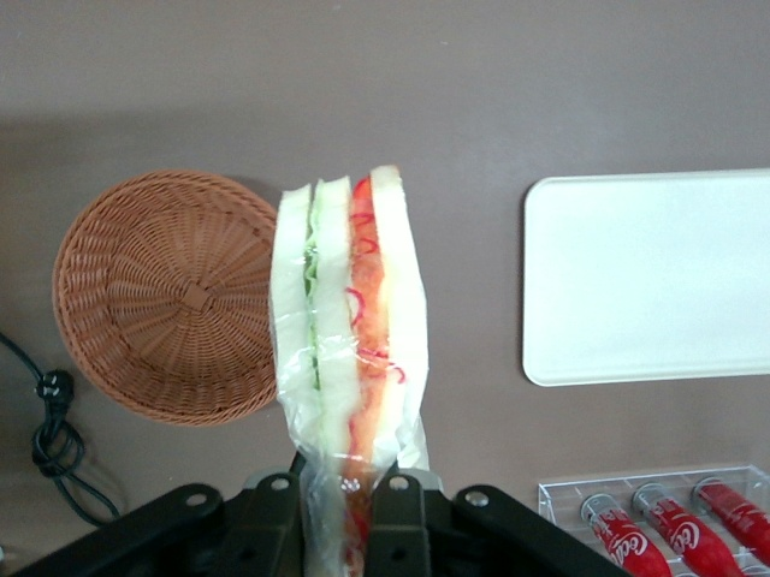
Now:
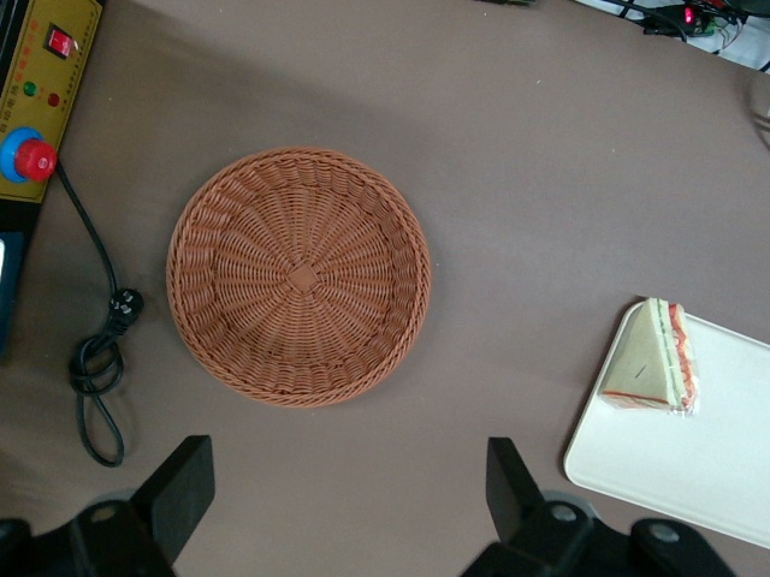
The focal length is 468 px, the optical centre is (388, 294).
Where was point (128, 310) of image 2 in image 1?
[56, 391]
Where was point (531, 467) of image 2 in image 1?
[495, 385]
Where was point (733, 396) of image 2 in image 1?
[673, 238]
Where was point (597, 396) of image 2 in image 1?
[531, 293]
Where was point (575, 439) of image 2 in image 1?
[527, 343]
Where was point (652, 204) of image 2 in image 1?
[509, 79]
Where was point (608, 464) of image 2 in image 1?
[570, 354]
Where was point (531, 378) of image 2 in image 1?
[458, 302]
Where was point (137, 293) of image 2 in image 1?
[62, 372]
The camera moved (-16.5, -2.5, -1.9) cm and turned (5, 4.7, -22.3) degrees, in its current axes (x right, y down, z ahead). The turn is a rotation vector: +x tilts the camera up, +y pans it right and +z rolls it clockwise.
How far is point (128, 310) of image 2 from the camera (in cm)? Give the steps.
Same point in image 1: (56, 391)
Lens distortion: small
With the camera's turn undone = (56, 391) rotated by (-5, -4.7, 22.3) degrees = (-30, 288)
Parallax in x = -30 - 128 = -158 px
Pixels from centre = -30 - 388 = -418 px
Depth = (focal length * move right - pixels from centre * move ahead) / parallax = (468 * (-16.5) - (-418) * (-1.9)) / (-158) = (-7722 - 794.2) / (-158) = -8516.2 / (-158) = 53.9 cm
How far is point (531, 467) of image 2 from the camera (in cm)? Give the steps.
Same point in image 1: (495, 385)
Lens distortion: small
With the camera's turn undone = (495, 385) rotated by (-5, -4.7, 22.3) degrees = (408, 453)
Parallax in x = 408 - 531 = -123 px
Pixels from centre = 408 - 388 = 20 px
Depth = (focal length * move right - pixels from centre * move ahead) / parallax = (468 * (-16.5) - 20 * (-1.9)) / (-123) = (-7722 - (-38)) / (-123) = -7684 / (-123) = 62.5 cm
